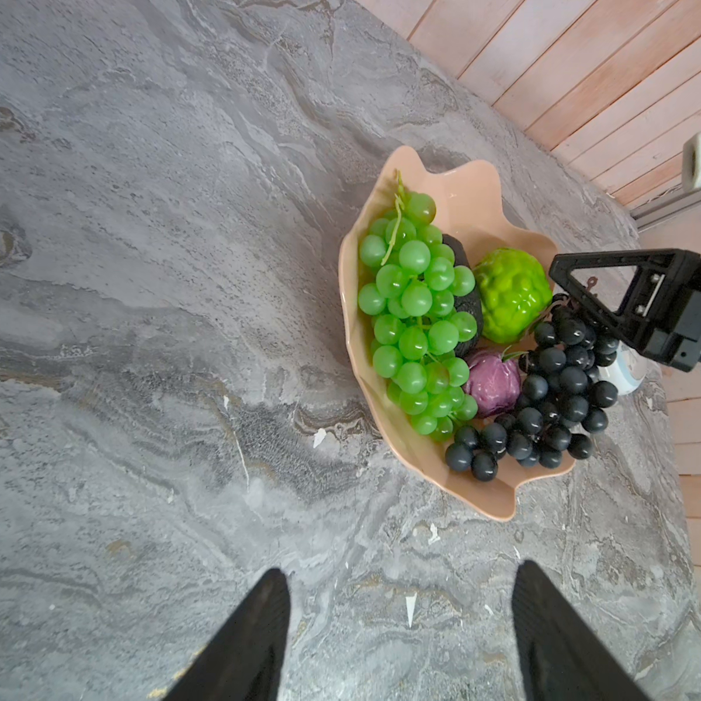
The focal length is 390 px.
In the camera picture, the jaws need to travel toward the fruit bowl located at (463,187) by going up.
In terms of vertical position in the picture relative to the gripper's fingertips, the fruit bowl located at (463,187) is further up.
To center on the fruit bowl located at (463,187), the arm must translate right.
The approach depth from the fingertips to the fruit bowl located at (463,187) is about 26.8 cm.
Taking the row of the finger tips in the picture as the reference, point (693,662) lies below it.
